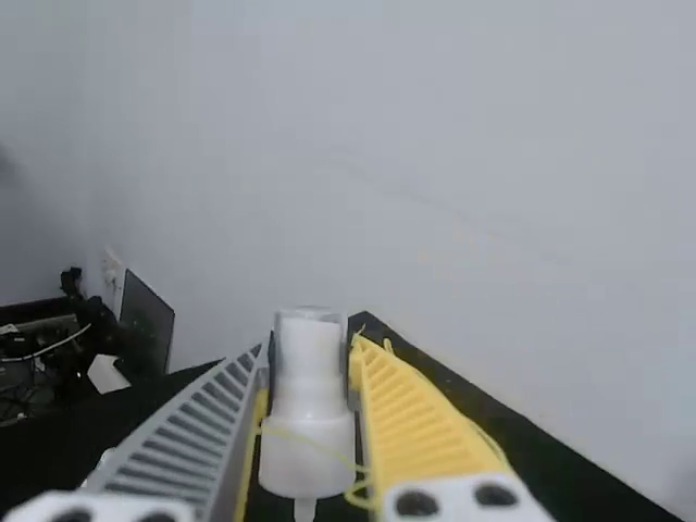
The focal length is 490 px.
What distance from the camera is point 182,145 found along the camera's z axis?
2.634 feet

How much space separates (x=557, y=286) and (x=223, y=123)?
1.680 feet

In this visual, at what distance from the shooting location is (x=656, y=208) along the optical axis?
36.0 centimetres

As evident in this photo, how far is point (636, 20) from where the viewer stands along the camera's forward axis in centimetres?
35.4

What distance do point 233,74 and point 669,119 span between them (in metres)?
0.532

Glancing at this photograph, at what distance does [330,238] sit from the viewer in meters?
0.593

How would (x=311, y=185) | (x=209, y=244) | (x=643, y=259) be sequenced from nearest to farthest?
(x=643, y=259) < (x=311, y=185) < (x=209, y=244)

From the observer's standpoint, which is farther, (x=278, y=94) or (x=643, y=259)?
(x=278, y=94)

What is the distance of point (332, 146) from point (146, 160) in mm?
463

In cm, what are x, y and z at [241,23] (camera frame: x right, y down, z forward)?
(-12.4, -30.9, 66.4)

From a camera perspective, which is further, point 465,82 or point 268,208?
point 268,208

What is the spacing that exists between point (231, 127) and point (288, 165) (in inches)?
5.34

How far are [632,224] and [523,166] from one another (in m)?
0.096

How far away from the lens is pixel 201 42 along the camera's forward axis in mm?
734

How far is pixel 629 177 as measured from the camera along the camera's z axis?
1.212 ft

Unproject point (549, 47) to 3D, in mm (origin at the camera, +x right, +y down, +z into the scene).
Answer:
(172, -166, 398)

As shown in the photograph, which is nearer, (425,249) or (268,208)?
(425,249)

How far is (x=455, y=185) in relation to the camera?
0.470 metres

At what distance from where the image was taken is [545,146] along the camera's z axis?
1.339ft

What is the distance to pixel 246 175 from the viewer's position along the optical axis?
0.695 meters

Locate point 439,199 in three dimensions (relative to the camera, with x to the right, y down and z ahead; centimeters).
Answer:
(10.3, -5.4, 48.2)

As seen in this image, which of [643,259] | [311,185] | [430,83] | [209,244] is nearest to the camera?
[643,259]

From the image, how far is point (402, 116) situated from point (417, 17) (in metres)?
0.092
